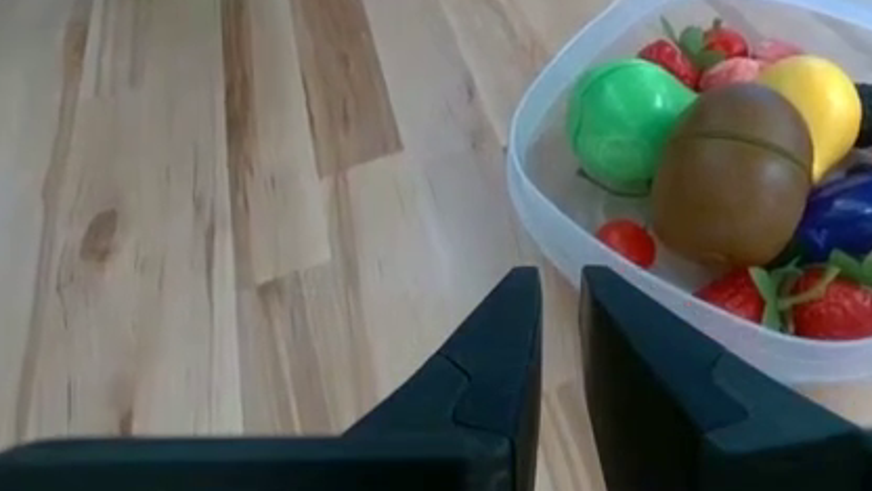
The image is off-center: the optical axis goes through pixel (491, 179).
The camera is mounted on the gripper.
Question: Suppose the camera sits at the origin with axes x right, y down, z forward. Where, in centimetres, is the purple eggplant?
Answer: 12.6, 0.9, 23.5

Question: How is the tupperware positioned relative to the camera? Give its x, y, z in centimetres, where the axes are x right, y down, z forward.
Answer: 12.7, -7.9, 30.2

Question: how far is the produce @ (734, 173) from the camera along each axis (x right, y down, z forward)? give three numbers in centimetres.
Answer: 7.3, -0.3, 21.7

